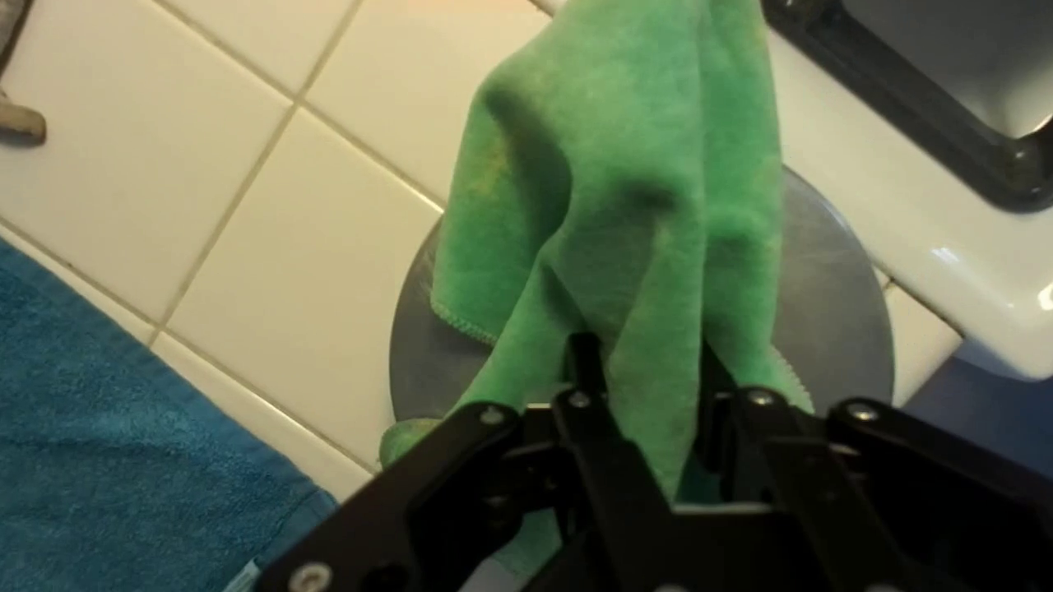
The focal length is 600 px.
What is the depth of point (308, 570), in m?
0.082
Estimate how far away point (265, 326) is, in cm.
25.2
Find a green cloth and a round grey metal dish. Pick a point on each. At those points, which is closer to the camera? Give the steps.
Green cloth: at (612, 239), depth ≈ 14.5 cm
Round grey metal dish: at (437, 367), depth ≈ 21.8 cm
Compare the depths: 14.5 < 21.8
Closer: green cloth
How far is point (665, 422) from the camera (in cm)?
14.1
